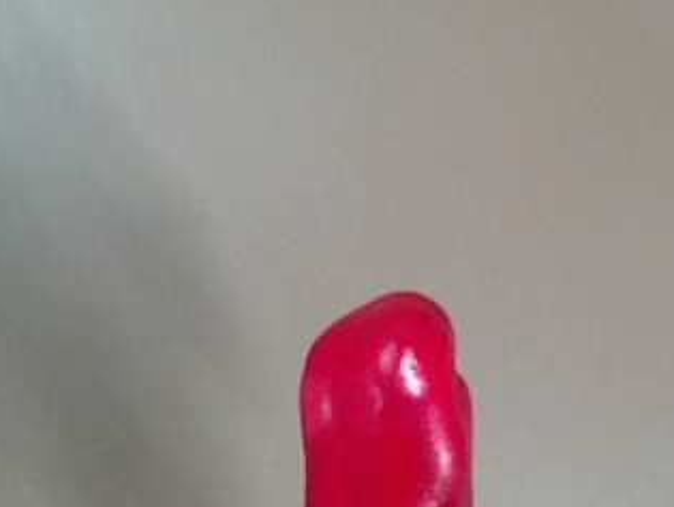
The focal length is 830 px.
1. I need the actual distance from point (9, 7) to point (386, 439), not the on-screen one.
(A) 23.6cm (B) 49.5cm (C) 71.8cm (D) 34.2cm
A
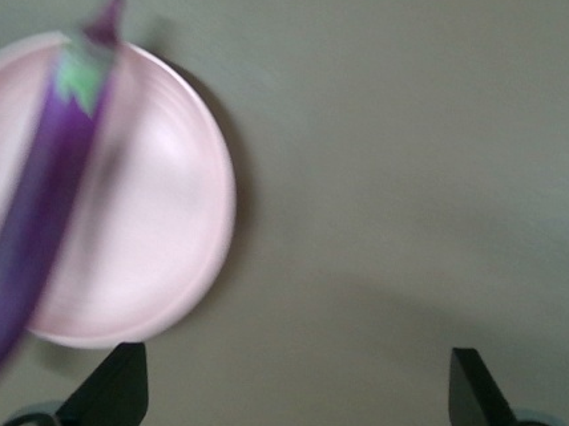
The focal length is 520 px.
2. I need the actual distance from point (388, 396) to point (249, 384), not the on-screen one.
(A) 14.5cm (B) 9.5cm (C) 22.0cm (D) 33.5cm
B
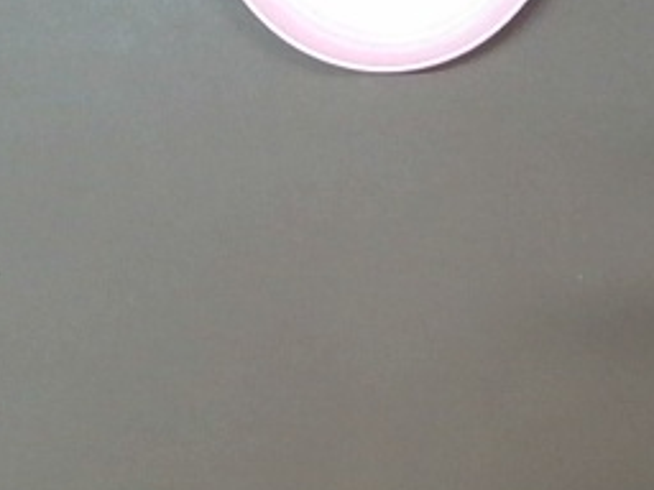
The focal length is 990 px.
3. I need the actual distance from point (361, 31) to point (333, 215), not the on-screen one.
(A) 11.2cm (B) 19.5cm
A
